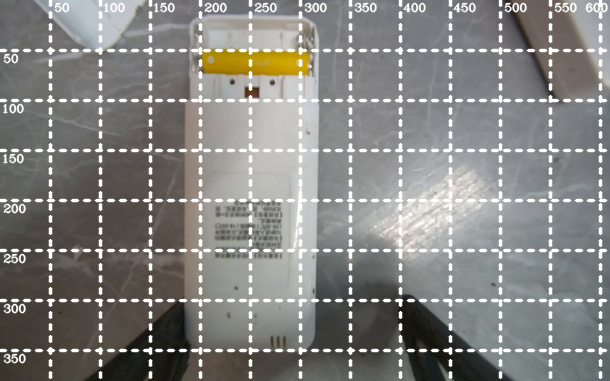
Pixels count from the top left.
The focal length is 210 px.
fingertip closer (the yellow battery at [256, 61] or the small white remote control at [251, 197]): the small white remote control
